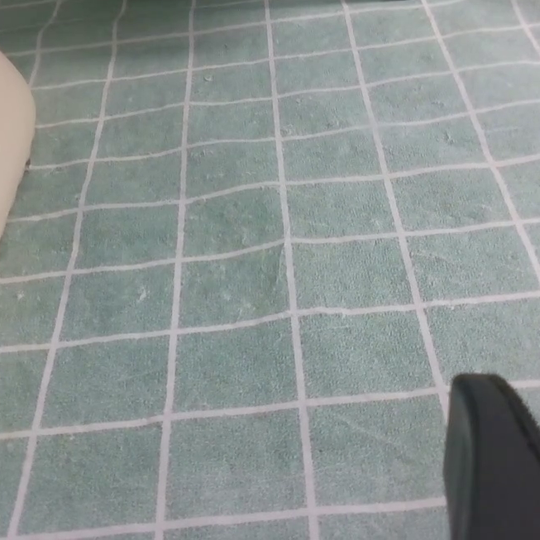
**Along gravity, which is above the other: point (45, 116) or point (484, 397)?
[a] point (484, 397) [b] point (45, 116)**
[a] point (484, 397)

